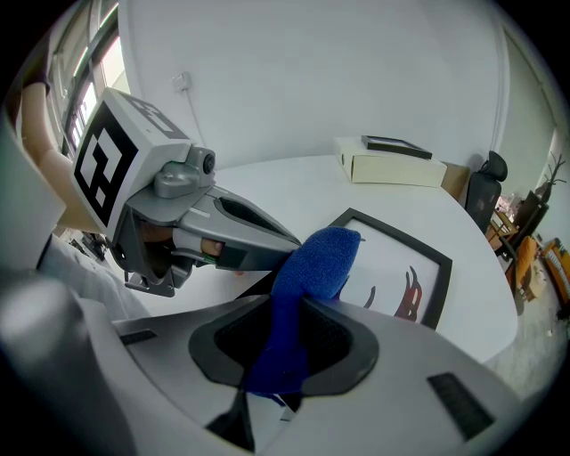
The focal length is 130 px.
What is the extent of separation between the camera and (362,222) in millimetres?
164

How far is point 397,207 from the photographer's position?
18.8 cm

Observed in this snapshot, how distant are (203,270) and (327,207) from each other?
0.212 metres

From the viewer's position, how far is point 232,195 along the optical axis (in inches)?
5.29

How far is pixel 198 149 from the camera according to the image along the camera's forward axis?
0.297 feet

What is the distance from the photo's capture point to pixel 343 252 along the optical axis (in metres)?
0.104

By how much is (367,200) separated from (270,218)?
18.2 centimetres

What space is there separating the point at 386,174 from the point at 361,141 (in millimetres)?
194

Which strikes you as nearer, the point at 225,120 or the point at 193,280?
the point at 193,280

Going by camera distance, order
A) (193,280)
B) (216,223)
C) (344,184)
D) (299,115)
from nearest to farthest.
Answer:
(216,223)
(193,280)
(344,184)
(299,115)

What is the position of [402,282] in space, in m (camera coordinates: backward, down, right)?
(-0.100, 0.052, 0.111)

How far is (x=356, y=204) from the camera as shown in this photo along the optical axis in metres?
0.212

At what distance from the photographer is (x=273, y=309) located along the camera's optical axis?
98mm

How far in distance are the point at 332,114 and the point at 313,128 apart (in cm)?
9.8

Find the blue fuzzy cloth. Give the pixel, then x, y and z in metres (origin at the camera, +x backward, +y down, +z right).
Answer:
(316,258), at (-0.105, 0.024, 0.024)

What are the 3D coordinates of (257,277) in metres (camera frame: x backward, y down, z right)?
(-0.146, 0.056, -0.032)

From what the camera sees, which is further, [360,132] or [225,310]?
[360,132]

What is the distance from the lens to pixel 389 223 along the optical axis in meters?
0.168
